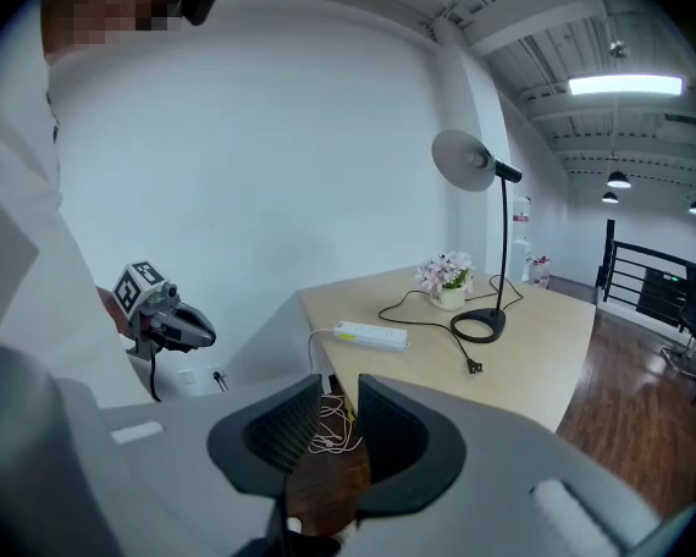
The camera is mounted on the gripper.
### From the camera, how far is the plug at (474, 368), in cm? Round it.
33 centimeters

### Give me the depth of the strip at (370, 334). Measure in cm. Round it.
47 centimeters

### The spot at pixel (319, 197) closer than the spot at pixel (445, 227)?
yes

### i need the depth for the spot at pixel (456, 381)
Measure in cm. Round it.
32 centimeters

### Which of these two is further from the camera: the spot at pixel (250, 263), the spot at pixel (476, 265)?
the spot at pixel (476, 265)

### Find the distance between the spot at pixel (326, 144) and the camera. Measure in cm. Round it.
84 centimeters

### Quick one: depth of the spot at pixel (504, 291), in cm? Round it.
68 centimeters

